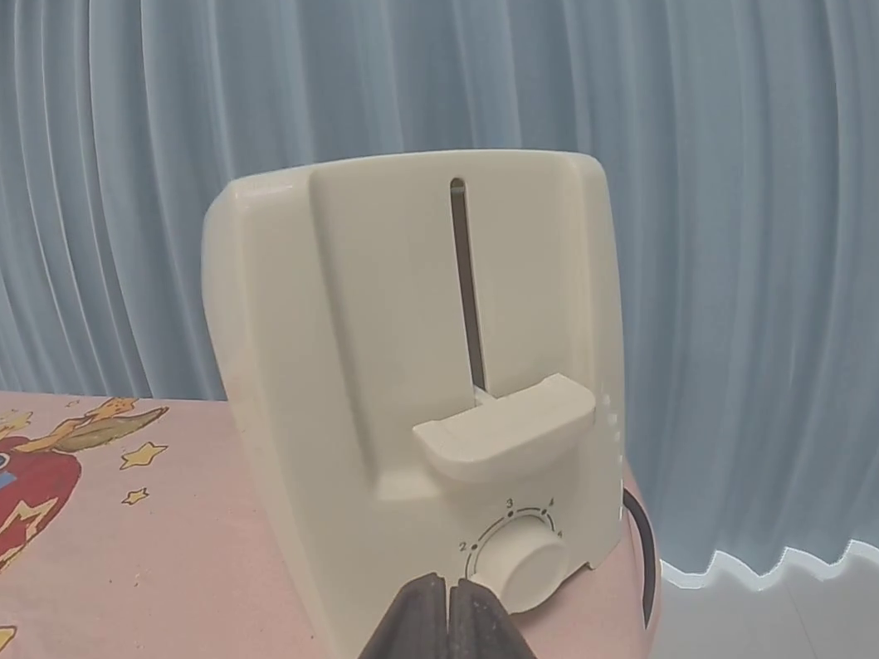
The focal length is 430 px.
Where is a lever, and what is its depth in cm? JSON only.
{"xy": [503, 430], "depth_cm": 10.7}
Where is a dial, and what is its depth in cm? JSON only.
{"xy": [522, 562], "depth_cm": 12.0}
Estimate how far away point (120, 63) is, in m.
0.762
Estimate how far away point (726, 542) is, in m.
0.933
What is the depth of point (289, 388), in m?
0.095
